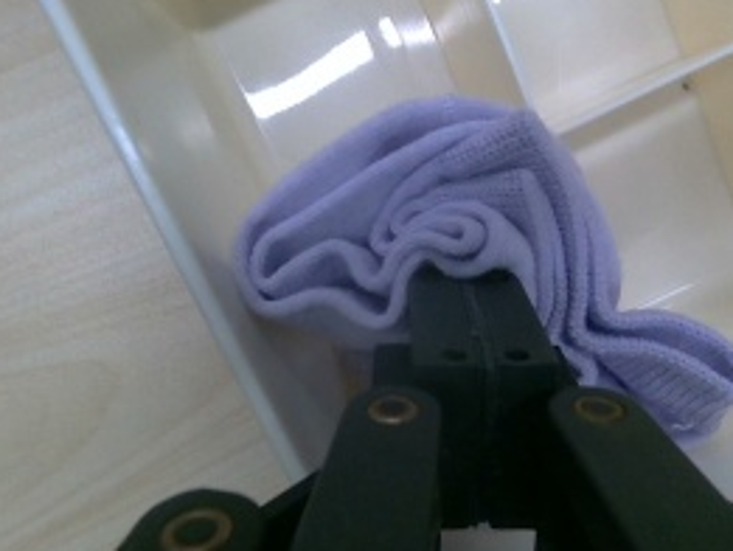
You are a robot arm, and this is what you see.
Q1. Please tell me the depth of the spot at pixel (439, 46) as seen from the camera.
A1. Approximately 14.8 centimeters

Q2. Measure how much further back the spot at pixel (7, 316) is relative to the spot at pixel (461, 330).
A2. Approximately 7.4 centimeters

Q3. Next, the distance between the spot at pixel (461, 330) and the spot at pixel (523, 400).
A3. Approximately 1.3 centimeters

Q4. depth of the spot at pixel (12, 231)
A4. Approximately 15.5 centimeters

Q5. distance camera the spot at pixel (624, 302)
A5. Approximately 16.0 centimeters

Q6. I'm wondering how far the spot at pixel (7, 316) is from the spot at pixel (439, 46).
A6. Approximately 12.7 centimeters

